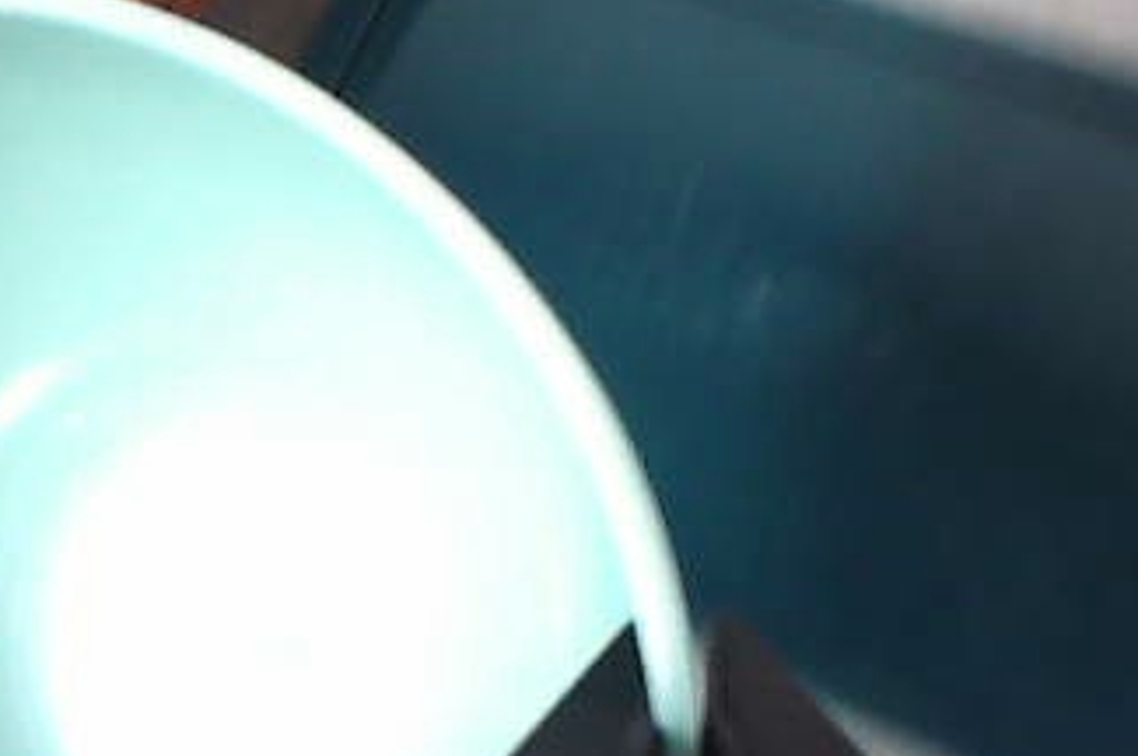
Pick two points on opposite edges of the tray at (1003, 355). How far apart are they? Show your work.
Real span ≈ 14.5 cm
Edges: (715, 609), (933, 25)
Span in the image = √((933 - 715)² + (609 - 25)²) = 623 px
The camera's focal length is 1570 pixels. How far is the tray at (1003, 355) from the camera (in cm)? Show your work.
Distance from the camera = focal length · real span / span in the image = 1570 · 14.5 / 623 = 36.5 cm
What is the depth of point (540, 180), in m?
0.384
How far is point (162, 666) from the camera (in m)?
0.169
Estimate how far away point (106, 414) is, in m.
0.168
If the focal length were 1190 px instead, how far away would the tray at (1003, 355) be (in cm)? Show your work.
Distance from the camera = focal length · real span / span in the image = 1190 · 14.5 / 623 = 27.7 cm
